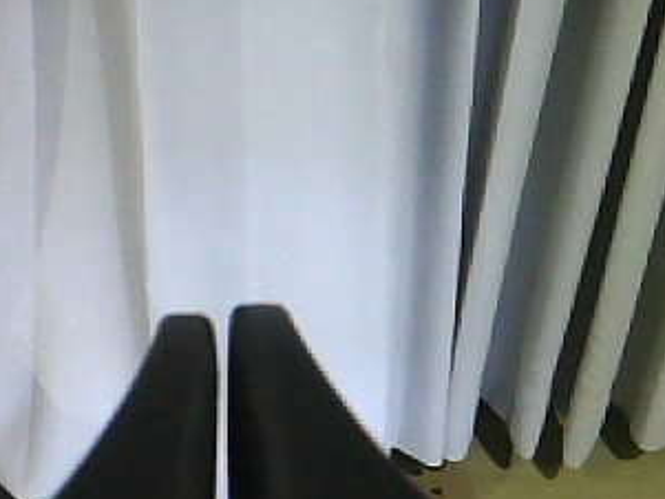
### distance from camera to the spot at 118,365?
39.5 inches

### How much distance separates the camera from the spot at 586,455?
53.4 inches

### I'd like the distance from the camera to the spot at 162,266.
36.8 inches

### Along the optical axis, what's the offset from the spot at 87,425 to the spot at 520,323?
11.2 inches

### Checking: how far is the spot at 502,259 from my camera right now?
46.9 inches

